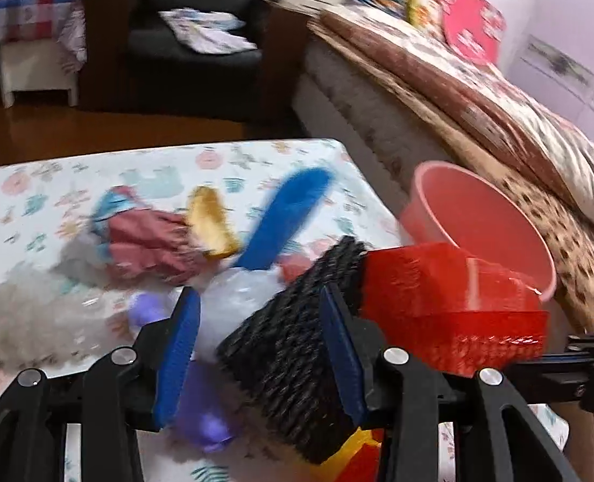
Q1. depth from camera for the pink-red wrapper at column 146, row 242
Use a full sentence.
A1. The pink-red wrapper at column 146, row 242 has a depth from the camera of 18.9 centimeters.

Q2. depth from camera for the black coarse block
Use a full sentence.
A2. The black coarse block lies at roughly 13.8 centimeters from the camera.

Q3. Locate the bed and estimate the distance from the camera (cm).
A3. column 501, row 113, 58.7 centimeters

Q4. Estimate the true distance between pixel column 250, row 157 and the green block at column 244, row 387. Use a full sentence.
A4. This image doesn't seem to have a green block in it.

